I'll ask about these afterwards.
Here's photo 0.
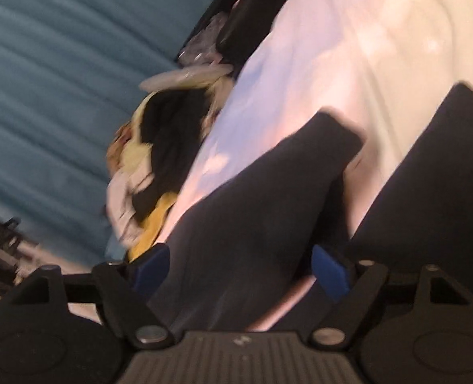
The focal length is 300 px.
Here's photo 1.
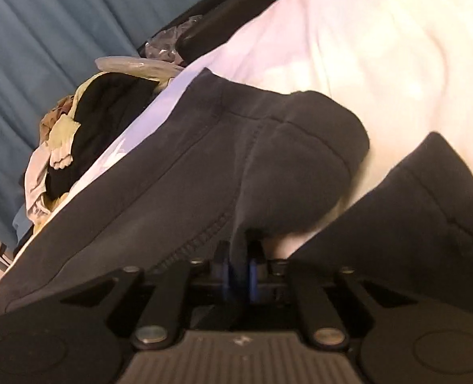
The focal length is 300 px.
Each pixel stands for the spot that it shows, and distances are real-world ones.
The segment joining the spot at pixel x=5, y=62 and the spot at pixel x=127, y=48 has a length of 0.607 m.
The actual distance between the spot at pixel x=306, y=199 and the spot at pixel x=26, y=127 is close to 1.459 m.
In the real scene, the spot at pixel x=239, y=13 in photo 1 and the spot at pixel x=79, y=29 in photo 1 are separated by 0.864 m, point to point.
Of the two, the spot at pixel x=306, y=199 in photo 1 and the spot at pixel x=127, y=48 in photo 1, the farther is the spot at pixel x=127, y=48 in photo 1.
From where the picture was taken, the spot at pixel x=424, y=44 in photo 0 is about 0.184 m away.
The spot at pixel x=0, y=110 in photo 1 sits 1.030 m from the camera.
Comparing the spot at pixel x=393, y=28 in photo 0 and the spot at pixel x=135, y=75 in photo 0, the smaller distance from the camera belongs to the spot at pixel x=393, y=28 in photo 0.
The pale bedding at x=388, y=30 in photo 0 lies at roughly 0.218 m from the camera.
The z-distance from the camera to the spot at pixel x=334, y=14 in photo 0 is 0.293 m.
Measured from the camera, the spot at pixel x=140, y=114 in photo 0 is 1.031 m away.
